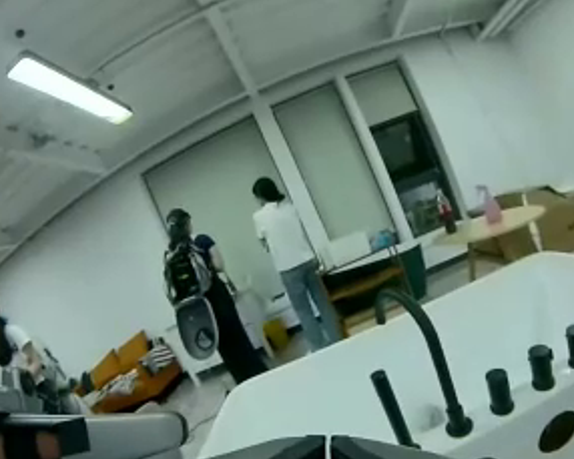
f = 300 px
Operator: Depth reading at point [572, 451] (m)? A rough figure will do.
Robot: 0.4 m.
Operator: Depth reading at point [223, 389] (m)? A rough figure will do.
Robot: 2.7 m.
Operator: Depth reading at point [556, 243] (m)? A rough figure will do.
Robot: 2.0 m.
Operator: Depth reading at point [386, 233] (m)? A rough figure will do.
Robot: 2.4 m.
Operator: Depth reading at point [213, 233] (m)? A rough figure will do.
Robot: 3.6 m.
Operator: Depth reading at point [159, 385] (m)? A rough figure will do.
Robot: 3.0 m.
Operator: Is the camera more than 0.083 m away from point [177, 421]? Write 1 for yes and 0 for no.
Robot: 1
